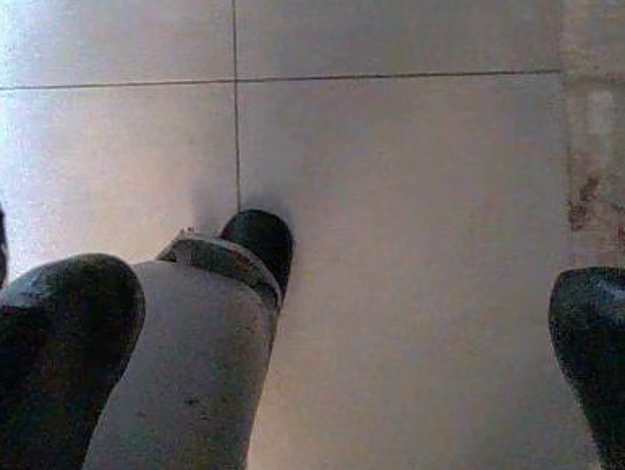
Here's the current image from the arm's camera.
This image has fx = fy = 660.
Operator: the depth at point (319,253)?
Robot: 60.9 centimetres.
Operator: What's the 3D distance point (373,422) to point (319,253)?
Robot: 16.7 centimetres.
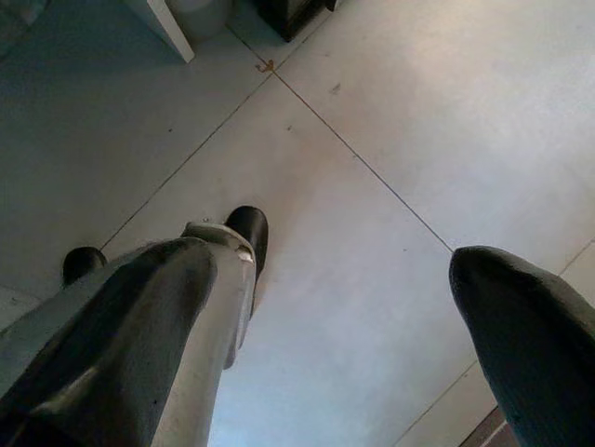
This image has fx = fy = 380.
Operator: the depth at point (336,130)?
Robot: 62.6 centimetres.
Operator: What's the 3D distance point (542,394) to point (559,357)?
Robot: 1.0 centimetres.
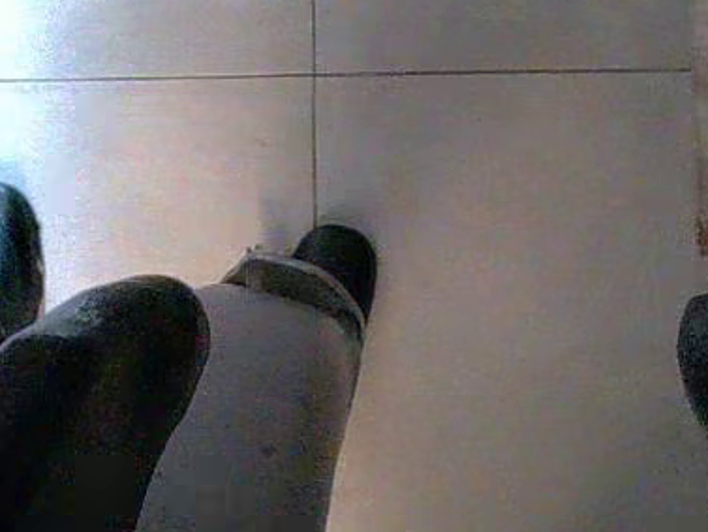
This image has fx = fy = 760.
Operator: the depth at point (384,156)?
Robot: 59.9 centimetres.
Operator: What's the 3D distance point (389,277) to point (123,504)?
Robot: 52.8 centimetres.
